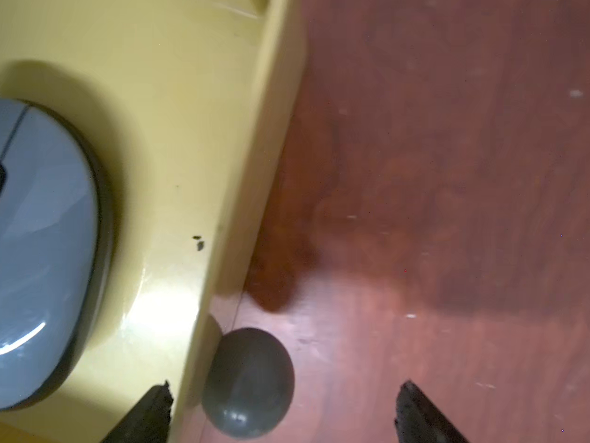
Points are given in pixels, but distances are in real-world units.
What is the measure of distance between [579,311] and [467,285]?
3.9 centimetres

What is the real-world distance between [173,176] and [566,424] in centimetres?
17.4

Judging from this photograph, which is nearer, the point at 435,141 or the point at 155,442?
the point at 155,442

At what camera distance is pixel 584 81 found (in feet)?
0.314

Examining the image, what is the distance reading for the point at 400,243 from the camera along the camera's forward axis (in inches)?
4.43

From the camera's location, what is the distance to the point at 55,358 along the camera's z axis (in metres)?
0.100

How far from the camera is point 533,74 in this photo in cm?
9.6

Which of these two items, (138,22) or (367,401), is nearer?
(138,22)

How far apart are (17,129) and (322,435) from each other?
15.6cm

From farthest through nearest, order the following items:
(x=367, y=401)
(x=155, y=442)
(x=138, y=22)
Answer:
1. (x=367, y=401)
2. (x=138, y=22)
3. (x=155, y=442)

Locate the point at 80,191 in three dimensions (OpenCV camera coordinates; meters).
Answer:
(-0.069, -0.009, 0.100)

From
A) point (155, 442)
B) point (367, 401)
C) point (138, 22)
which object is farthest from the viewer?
point (367, 401)

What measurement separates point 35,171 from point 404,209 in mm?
121

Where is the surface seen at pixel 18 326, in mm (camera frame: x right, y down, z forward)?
(-88, 31, 98)

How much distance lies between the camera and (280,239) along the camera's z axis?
116 mm

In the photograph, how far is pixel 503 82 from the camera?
0.098m

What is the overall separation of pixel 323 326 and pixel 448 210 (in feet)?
0.198

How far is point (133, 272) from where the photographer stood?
12.2 centimetres

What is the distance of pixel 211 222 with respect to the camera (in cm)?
11.5

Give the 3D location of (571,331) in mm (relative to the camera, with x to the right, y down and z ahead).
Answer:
(99, 37, 115)

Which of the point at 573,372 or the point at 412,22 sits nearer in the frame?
the point at 412,22

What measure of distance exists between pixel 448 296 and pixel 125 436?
4.22 inches

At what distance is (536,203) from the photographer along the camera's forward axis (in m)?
0.105
